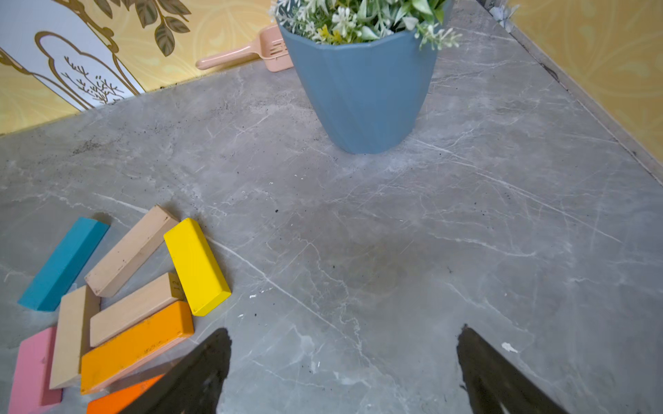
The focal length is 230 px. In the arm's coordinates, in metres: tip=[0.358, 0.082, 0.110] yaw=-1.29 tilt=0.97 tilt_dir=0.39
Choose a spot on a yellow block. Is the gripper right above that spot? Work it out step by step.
Yellow block: pixel (195, 265)
Going straight down, the gripper lands at: (360, 344)
Gap right in the image ~ -0.153 m
Gap up in the image ~ 0.060 m
Image right, in the arm's axes = (cos(yaw), sin(yaw)) = (cos(-1.29), sin(-1.29)) = (0.277, -0.961)
Image up, in the arm's axes = (-sin(yaw), cos(yaw)) = (0.961, 0.277)
Move = gap right * image right + gap up * image up = -0.153 * (0.277, -0.961) + 0.060 * (0.961, 0.277) = (0.015, 0.164) m
New position = tip + move = (0.358, 0.082) + (0.015, 0.164) = (0.373, 0.246) m
Distance to move = sqrt(0.015**2 + 0.164**2) = 0.165 m
Lined up (within 0.02 m)? 0.165 >= 0.02, so no
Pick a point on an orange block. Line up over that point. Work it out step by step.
Orange block: pixel (136, 345)
Going straight down, the gripper lands at: (360, 344)
Gap right in the image ~ -0.192 m
Gap up in the image ~ -0.003 m
Image right, in the arm's axes = (cos(yaw), sin(yaw)) = (cos(-1.29), sin(-1.29)) = (0.277, -0.961)
Image up, in the arm's axes = (-sin(yaw), cos(yaw)) = (0.961, 0.277)
Move = gap right * image right + gap up * image up = -0.192 * (0.277, -0.961) + (-0.003) * (0.961, 0.277) = (-0.056, 0.184) m
New position = tip + move = (0.358, 0.082) + (-0.056, 0.184) = (0.302, 0.266) m
Distance to move = sqrt((-0.056)**2 + 0.184**2) = 0.192 m
Already lined up (within 0.02 m)? 0.192 >= 0.02, so no
